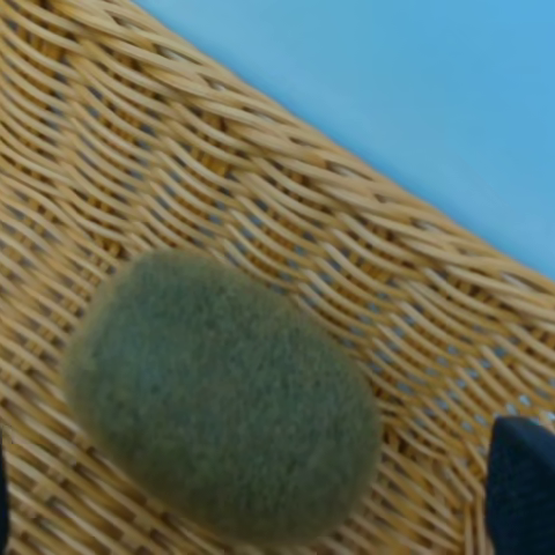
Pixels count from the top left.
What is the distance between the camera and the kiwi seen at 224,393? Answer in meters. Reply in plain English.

The distance between the lens and the kiwi seen at 224,393 is 0.149 m.

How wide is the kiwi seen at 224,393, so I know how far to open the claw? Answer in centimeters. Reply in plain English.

Side to side, the width of the kiwi seen at 224,393 is about 7.4 cm.

